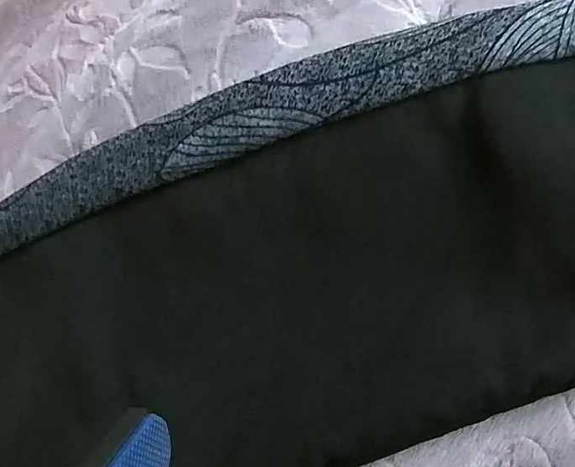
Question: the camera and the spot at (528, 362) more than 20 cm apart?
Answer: no

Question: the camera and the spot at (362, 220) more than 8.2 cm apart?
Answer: yes

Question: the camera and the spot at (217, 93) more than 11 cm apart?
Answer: yes

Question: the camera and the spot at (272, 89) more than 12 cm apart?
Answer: yes

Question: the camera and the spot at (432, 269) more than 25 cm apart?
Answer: no

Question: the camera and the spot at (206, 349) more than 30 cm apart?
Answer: no

